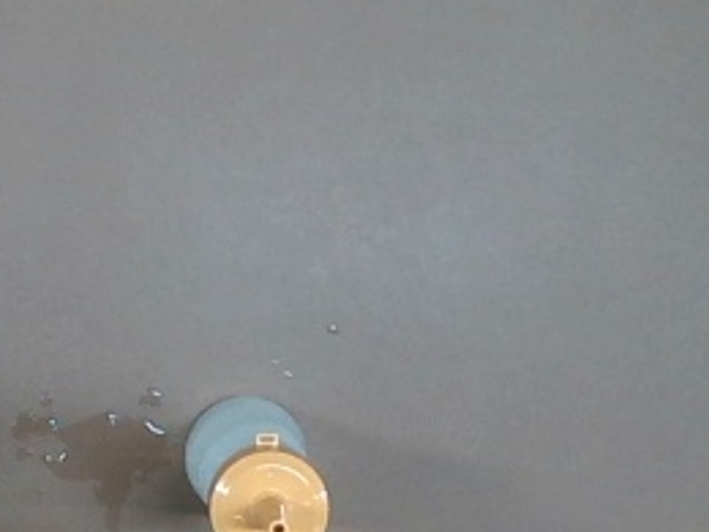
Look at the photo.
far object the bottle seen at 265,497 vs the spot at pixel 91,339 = the spot at pixel 91,339
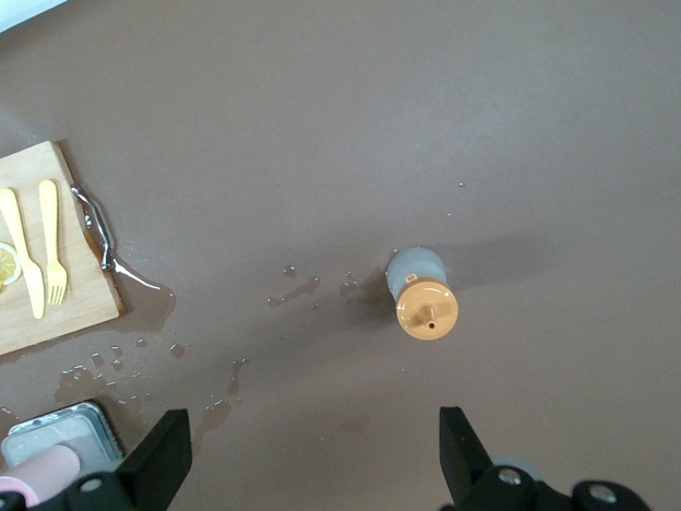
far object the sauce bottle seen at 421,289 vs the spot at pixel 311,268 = the spot at pixel 311,268
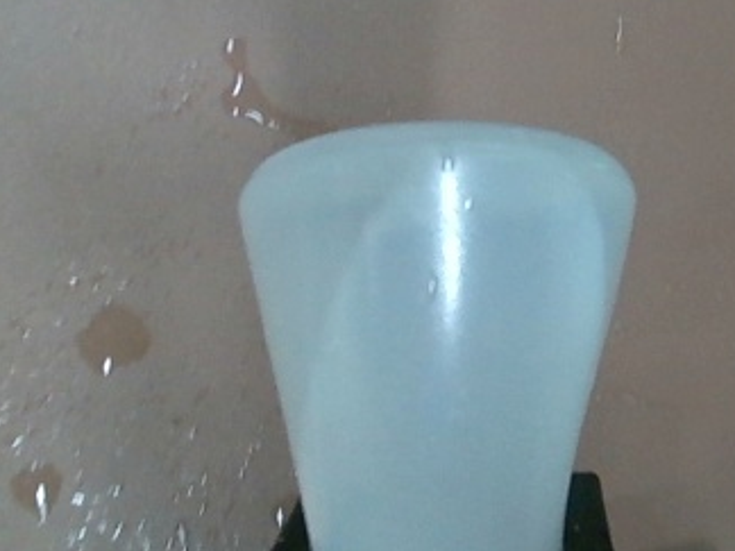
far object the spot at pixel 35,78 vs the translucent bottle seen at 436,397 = the spot at pixel 35,78
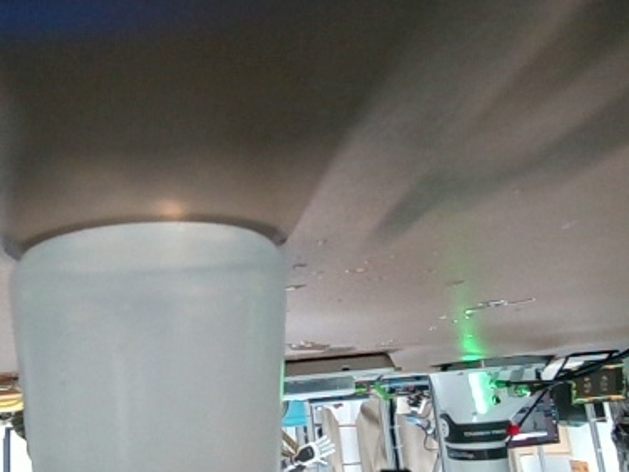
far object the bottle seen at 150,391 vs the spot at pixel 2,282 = the spot at pixel 2,282
